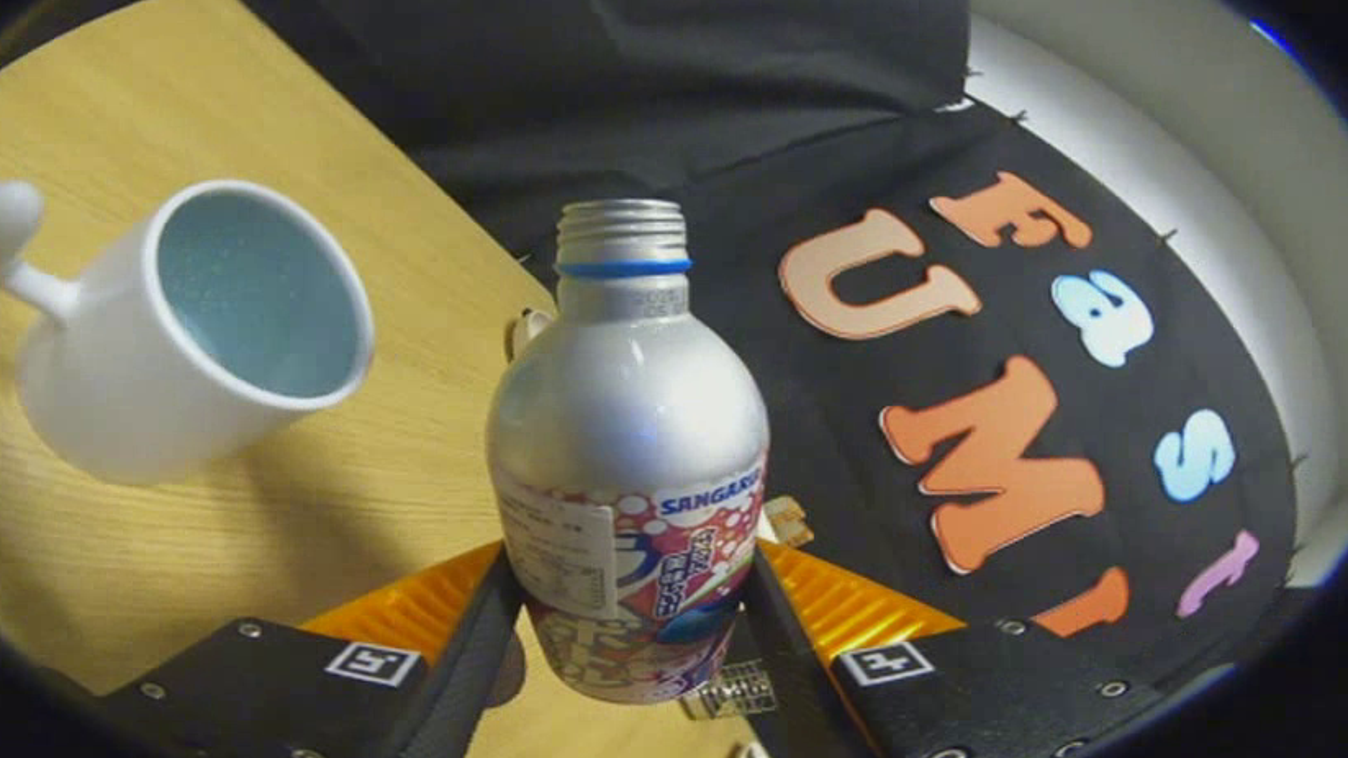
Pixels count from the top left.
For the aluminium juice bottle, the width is 6.0 cm.
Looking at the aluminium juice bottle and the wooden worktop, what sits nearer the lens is the aluminium juice bottle.
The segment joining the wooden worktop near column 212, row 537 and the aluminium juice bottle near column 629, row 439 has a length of 14.2 cm.
